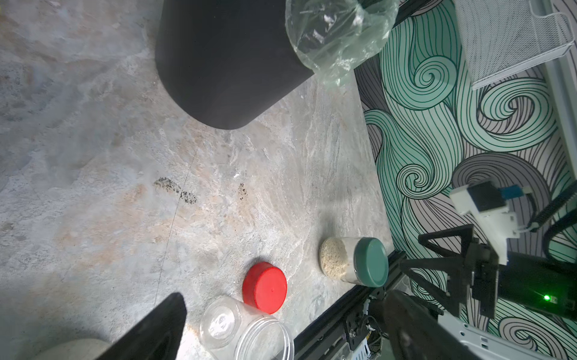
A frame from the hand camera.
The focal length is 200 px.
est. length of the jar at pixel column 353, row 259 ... 0.130 metres.
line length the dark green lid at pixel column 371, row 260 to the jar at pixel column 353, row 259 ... 0.031 metres.
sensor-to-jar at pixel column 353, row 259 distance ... 0.370 metres.
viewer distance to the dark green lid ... 0.360 metres.
